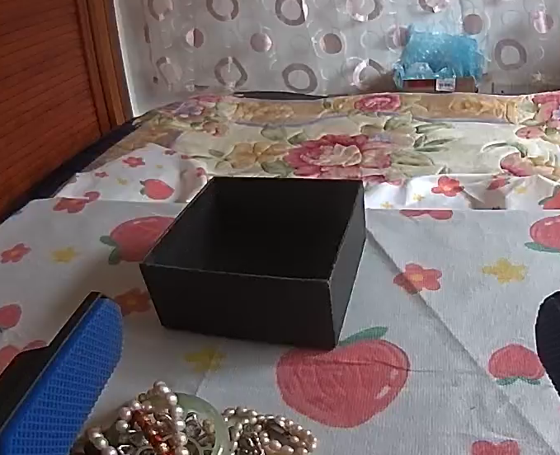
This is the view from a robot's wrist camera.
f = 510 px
For the spot at pixel x=274, y=29 and the spot at pixel x=66, y=100, which is farther from the camera? -> Ranking the spot at pixel x=274, y=29 and the spot at pixel x=66, y=100 by depth, the farther comes out as the spot at pixel x=274, y=29.
For the spot at pixel x=369, y=361 and the spot at pixel x=239, y=18, which is farther from the camera? -> Ranking the spot at pixel x=369, y=361 and the spot at pixel x=239, y=18 by depth, the farther comes out as the spot at pixel x=239, y=18.
For the spot at pixel x=51, y=57 and the spot at pixel x=235, y=134, which is farther from the camera? -> Ranking the spot at pixel x=51, y=57 and the spot at pixel x=235, y=134 by depth, the farther comes out as the spot at pixel x=235, y=134.
Tell me the distance between the spot at pixel x=66, y=100 and the spot at pixel x=378, y=366. -> The spot at pixel x=66, y=100 and the spot at pixel x=378, y=366 are 1.27 meters apart.
What's the depth of the spot at pixel x=378, y=366 in this frame? -> From the lens, the spot at pixel x=378, y=366 is about 0.30 meters away.
